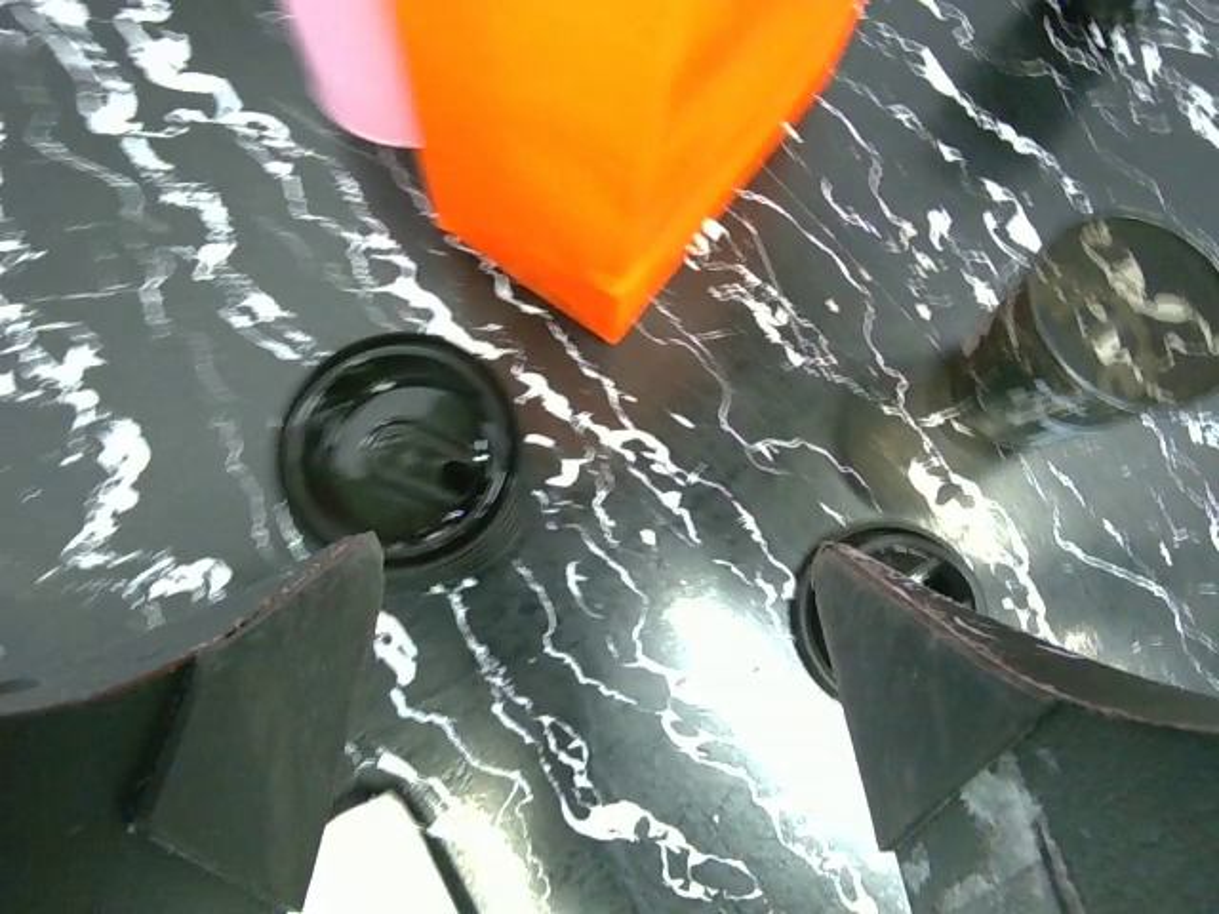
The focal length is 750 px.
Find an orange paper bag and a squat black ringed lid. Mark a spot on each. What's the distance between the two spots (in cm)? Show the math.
Orange paper bag: pixel (591, 128), depth ~ 23.4 cm
Squat black ringed lid: pixel (400, 448), depth ~ 28.1 cm
Gap across the image ~ 12.4 cm
Depth gap = 28.1 - 23.4 = 4.7 cm
Total distance = sqrt(gap across the image**2 + depth gap**2) = sqrt(12.4**2 + 4.7**2) = 13.3 cm
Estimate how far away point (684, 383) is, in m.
0.366
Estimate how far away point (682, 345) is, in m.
0.371
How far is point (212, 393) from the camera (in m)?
0.347
